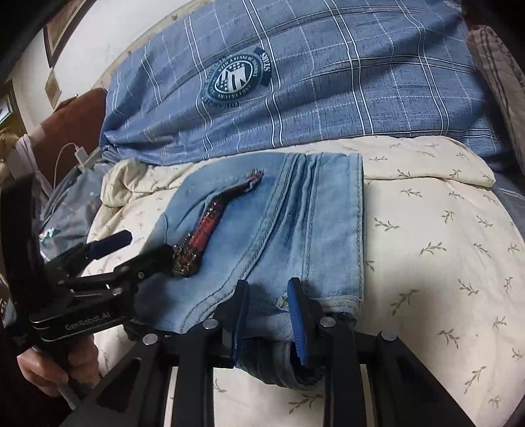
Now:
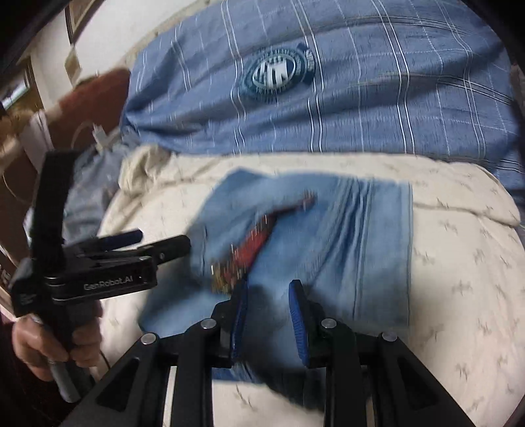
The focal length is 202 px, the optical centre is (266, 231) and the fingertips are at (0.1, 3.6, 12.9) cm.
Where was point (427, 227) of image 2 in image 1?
[387, 196]
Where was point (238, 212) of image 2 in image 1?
[193, 198]
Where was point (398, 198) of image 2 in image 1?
[347, 168]
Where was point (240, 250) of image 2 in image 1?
[195, 234]
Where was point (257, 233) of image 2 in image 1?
[209, 215]
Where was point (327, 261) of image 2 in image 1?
[274, 234]
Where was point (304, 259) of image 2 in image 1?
[251, 236]
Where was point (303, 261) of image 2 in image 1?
[251, 239]
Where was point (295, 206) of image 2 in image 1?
[242, 185]
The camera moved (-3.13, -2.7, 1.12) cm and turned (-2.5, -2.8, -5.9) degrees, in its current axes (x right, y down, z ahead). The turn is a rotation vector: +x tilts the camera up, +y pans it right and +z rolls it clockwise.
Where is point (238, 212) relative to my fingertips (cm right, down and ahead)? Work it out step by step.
In image 1: (193, 198)
Lens distortion: small
Corrected for the turn = (193, 198) rotated by (2.5, 2.8, 5.9) degrees = (208, 183)
Shift in x = 208 - 238 = -30 px
Pixels from centre = 208 - 266 = -58 px
Depth = (focal length * move right - pixels from centre * move ahead) / shift = (202 * (-3.13) - (-58) * 1.12) / (-30) = (-632.26 - (-64.96)) / (-30) = -567.3 / (-30) = 18.9 cm
Right of the camera = (x - centre x) * depth / focal length = (238 - 266) * 18.9 / 202 = -2.6 cm
Down from the camera = (y - centre y) * depth / focal length = (212 - 231) * 18.9 / 202 = -1.8 cm
Offset = (right, down, depth) - fingertips = (-2.6, -1.8, 18.9) - (0.1, 3.6, 12.9) = (-2.7, -5.4, 6.0) cm
Would the fingertips close on that exact spot? no
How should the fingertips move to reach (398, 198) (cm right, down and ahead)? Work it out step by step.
In image 1: (347, 168)
Lens distortion: too large to triangulate
Depth ≈ 13.6 cm
Right of the camera ≈ 10.7 cm
Down from the camera ≈ -2.6 cm
Offset = (right, down, depth) - fingertips = (10.7, -2.6, 13.6) - (0.1, 3.6, 12.9) = (10.6, -6.2, 0.7) cm
Would the fingertips close on that exact spot? no
